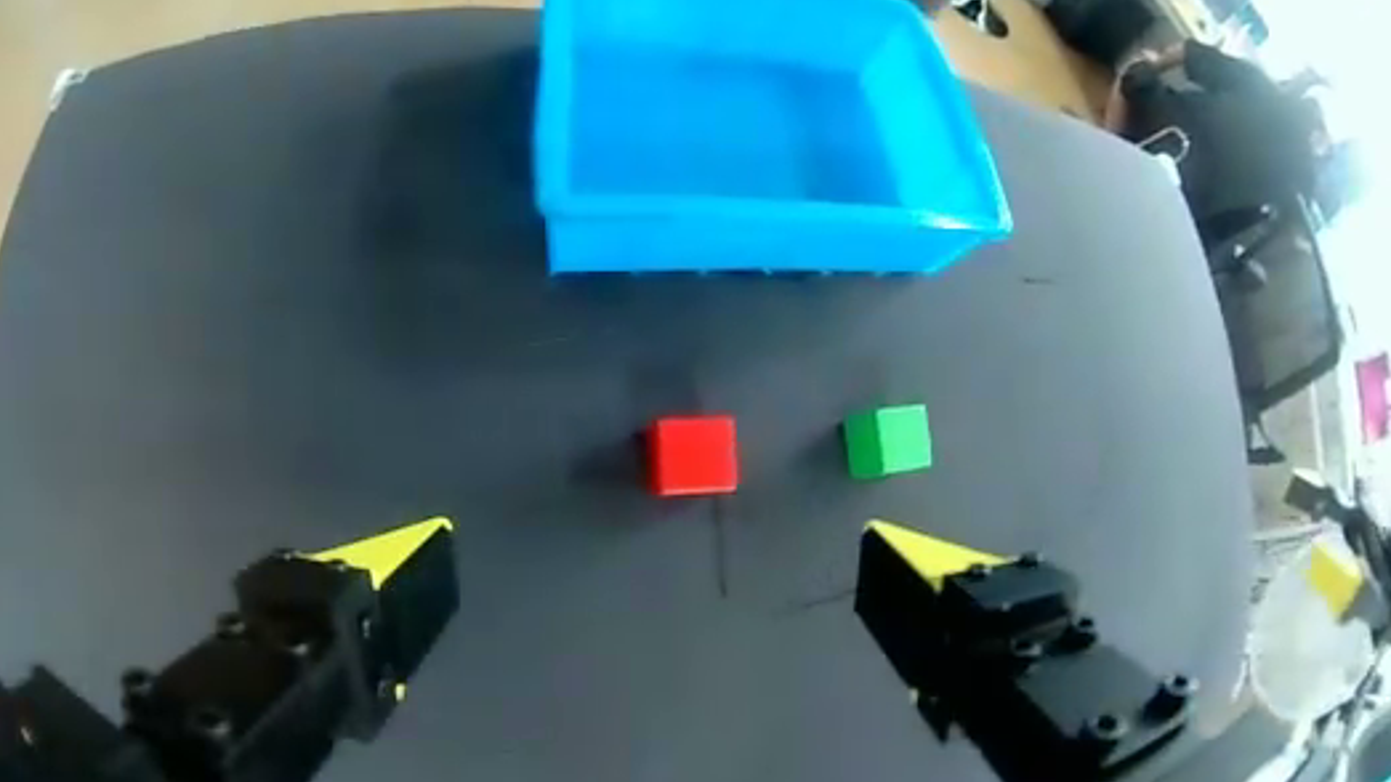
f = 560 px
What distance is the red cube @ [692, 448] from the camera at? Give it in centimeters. 21.6 cm
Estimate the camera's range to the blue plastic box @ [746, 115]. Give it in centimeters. 30.8 cm
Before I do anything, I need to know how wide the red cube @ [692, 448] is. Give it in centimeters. 3.4 cm
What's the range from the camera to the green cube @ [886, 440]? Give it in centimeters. 23.1 cm
